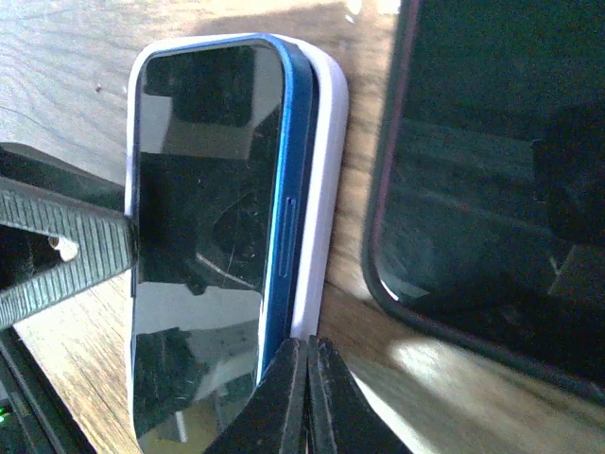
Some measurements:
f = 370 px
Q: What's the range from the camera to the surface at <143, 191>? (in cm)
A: 12.8 cm.
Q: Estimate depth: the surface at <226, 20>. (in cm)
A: 11.5 cm.
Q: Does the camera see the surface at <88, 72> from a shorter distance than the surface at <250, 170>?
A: No.
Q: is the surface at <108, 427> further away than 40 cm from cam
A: No.
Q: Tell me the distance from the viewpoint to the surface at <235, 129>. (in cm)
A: 9.5 cm.
